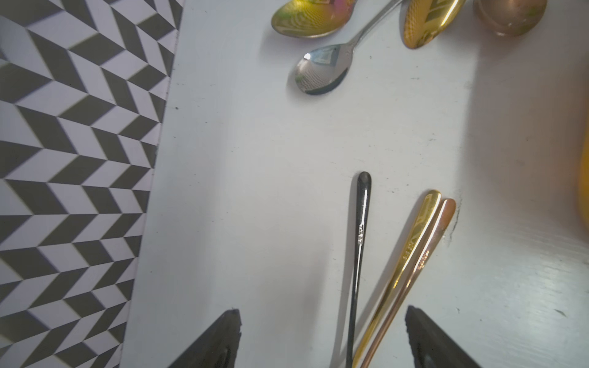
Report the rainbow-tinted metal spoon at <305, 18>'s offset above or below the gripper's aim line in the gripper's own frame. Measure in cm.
up by 13.7 centimeters
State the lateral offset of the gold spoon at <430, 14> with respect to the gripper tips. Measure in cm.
right by 9.1 centimeters
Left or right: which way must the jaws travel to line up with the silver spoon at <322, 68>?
right
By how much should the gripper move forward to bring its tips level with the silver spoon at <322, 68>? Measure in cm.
approximately 14.8 centimeters
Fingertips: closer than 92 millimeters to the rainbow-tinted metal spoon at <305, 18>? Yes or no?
no
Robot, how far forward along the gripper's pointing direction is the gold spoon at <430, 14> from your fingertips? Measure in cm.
approximately 13.4 centimeters
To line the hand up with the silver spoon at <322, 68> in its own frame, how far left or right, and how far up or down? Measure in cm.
right by 1.1 centimeters, then up by 10.0 centimeters
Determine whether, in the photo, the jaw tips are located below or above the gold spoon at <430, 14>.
below
